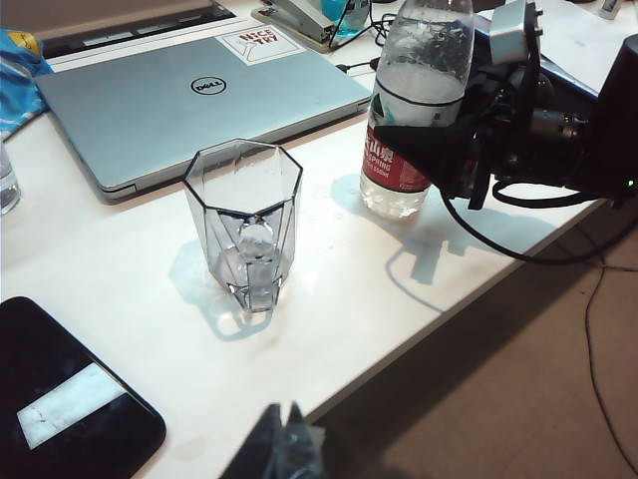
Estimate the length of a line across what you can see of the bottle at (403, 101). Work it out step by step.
Actual size ≈ 6.7 cm
Edge pixels: (372, 94), (456, 115)
Size in pixels = √((456 − 372)² + (115 − 94)²) = 87 px
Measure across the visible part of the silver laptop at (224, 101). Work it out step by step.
Actual size ≈ 31.9 cm
Edge pixels: (70, 140), (341, 72)
Size in pixels = √((341 − 70)² + (140 − 72)²) = 279 px
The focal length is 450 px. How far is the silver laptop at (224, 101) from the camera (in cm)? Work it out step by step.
Depth = focal length × actual size / size in pixels = 450 × 31.9 / 279 = 51.5 cm
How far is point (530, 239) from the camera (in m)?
0.432
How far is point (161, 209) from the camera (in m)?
0.420
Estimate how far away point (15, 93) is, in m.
0.494
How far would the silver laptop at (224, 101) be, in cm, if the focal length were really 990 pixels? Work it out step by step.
Depth = focal length × actual size / size in pixels = 990 × 31.9 / 279 = 113.2 cm
